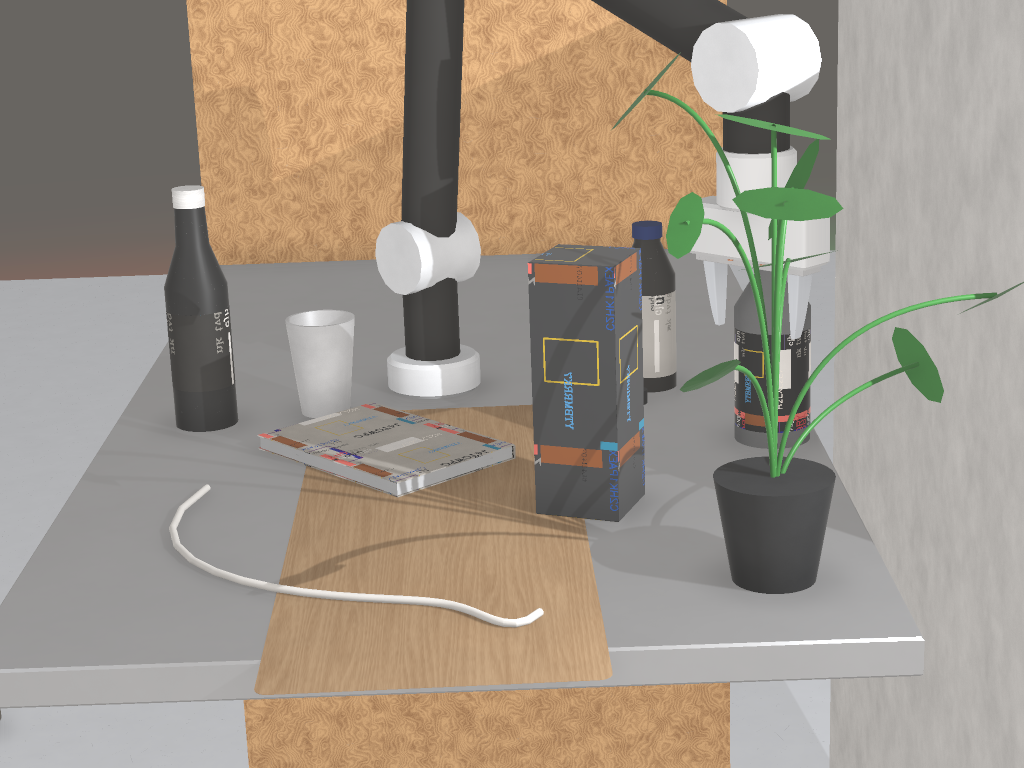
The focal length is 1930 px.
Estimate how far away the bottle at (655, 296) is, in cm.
193.0
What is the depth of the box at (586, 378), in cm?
157.7
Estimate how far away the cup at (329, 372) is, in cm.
198.6
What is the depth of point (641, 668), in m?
1.336
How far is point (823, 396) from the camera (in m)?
4.644
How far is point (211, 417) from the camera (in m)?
1.845
